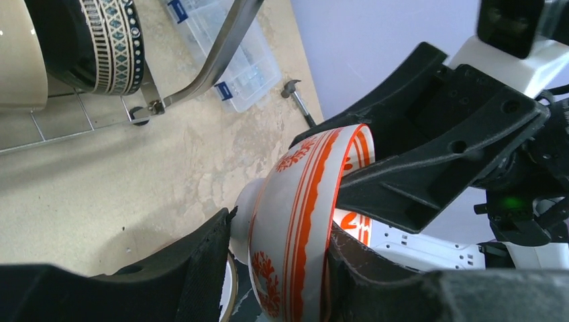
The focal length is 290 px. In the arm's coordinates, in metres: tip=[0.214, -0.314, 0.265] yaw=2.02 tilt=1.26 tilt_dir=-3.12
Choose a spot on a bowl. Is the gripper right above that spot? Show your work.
Bowl: at (89, 31)
Spot straight below the gripper: (84, 218)
Error right in the image ≈ -0.059 m
Error up in the image ≈ 0.126 m
Image right, in the arm's axes = (cos(yaw), sin(yaw)) = (cos(2.02), sin(2.02)) = (-0.434, 0.901)
Image up, in the arm's axes = (-sin(yaw), cos(yaw)) = (-0.901, -0.434)
Move = error right * image right + error up * image up = -0.059 * (-0.434, 0.901) + 0.126 * (-0.901, -0.434) = (-0.088, -0.108) m
Goal = tip + move = (0.214, -0.314) + (-0.088, -0.108) = (0.126, -0.422) m
Length of the move = sqrt((-0.088)^2 + (-0.108)^2) = 0.139 m
Lined up (within 0.02 m)? 0.139 >= 0.02, so no
